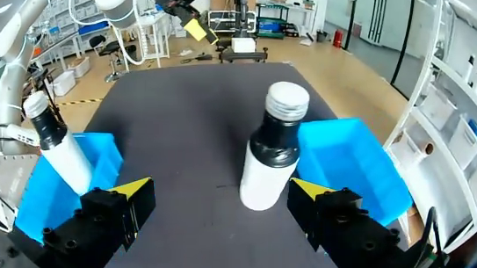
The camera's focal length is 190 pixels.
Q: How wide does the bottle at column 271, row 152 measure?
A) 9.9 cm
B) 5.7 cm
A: B
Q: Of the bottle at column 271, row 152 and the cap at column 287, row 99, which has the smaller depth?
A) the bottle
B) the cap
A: B
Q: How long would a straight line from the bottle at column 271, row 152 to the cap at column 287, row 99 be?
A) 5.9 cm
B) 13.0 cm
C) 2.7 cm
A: A
